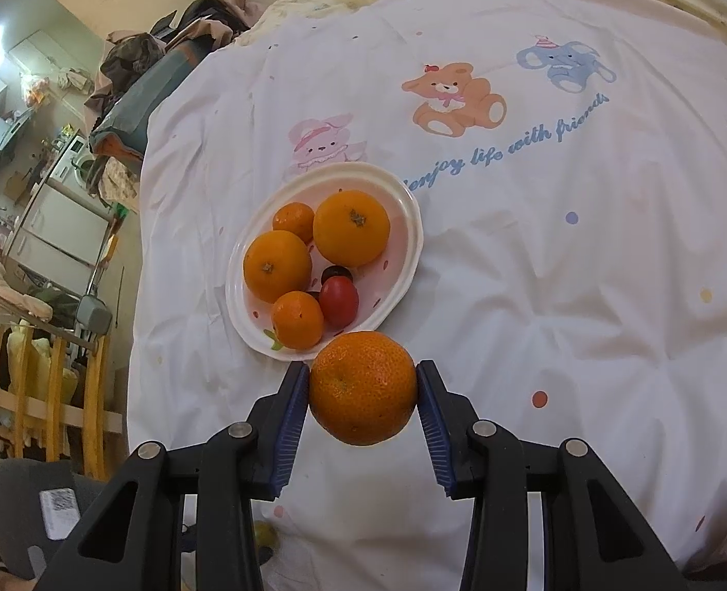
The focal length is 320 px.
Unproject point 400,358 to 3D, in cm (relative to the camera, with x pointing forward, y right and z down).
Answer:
(11.4, 1.3, 2.3)

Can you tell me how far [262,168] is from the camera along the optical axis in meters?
0.368

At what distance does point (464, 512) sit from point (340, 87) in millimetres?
498

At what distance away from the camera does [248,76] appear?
0.537m

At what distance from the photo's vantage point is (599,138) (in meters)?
0.195

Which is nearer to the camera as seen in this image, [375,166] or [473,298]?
[473,298]

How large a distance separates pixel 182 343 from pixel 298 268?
0.566 ft

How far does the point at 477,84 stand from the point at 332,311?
0.296 meters

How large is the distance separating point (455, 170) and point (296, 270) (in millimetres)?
165

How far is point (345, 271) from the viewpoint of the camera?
26.1 centimetres

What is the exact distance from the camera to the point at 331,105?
0.378 meters

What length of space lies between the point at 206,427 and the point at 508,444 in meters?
0.286

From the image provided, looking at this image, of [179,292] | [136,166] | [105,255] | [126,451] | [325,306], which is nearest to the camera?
[325,306]

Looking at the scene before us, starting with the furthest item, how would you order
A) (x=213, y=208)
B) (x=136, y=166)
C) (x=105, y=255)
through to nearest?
1. (x=105, y=255)
2. (x=136, y=166)
3. (x=213, y=208)

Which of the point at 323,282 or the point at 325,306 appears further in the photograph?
the point at 323,282

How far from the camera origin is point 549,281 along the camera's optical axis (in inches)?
7.66

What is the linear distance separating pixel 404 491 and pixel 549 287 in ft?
0.540

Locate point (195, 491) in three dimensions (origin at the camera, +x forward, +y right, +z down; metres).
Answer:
(0.062, -0.043, 0.051)

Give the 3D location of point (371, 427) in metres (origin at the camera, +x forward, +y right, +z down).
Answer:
(0.104, 0.003, 0.046)

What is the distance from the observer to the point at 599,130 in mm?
197

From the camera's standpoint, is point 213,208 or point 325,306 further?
point 213,208

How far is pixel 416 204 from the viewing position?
0.245 meters

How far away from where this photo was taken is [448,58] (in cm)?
31.8
